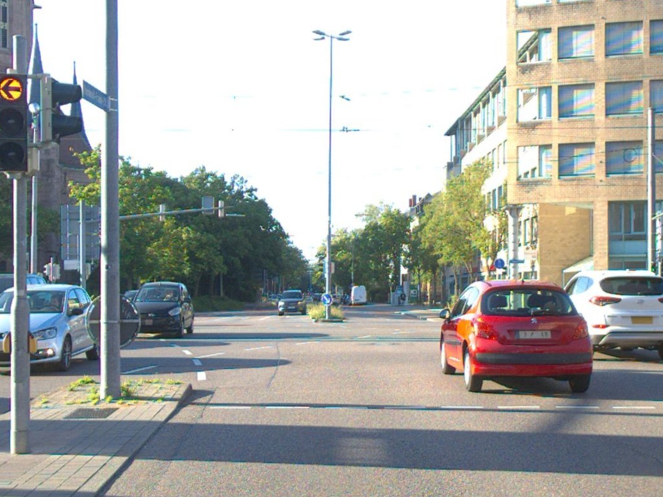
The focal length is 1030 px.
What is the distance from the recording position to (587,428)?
1064 cm

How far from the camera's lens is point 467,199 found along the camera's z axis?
252 feet

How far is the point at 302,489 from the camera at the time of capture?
300 inches

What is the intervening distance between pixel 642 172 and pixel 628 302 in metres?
47.6

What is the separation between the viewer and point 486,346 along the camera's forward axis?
1313 cm

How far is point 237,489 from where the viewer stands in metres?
7.52

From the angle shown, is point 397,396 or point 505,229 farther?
point 505,229

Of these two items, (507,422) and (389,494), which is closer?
(389,494)

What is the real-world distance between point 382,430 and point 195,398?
379cm

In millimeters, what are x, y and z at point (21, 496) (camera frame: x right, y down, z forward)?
(-2182, 1666, 7277)

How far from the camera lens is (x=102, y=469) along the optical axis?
330 inches

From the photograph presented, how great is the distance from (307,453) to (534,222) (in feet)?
230

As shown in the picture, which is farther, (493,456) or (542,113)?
(542,113)

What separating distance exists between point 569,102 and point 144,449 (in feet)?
194

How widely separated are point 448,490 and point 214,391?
23.5ft

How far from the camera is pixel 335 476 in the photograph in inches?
316

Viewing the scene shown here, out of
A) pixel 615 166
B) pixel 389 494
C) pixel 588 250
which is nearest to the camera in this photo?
pixel 389 494

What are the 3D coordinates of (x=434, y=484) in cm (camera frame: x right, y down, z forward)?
(78, 171, 778)

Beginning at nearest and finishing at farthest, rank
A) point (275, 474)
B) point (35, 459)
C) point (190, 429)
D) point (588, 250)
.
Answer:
point (275, 474) < point (35, 459) < point (190, 429) < point (588, 250)

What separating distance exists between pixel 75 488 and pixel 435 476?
272 centimetres

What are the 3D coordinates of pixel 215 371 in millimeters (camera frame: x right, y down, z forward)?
(-1958, 1988, 17462)

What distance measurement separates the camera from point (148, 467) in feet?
28.1

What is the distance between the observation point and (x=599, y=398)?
13411 mm
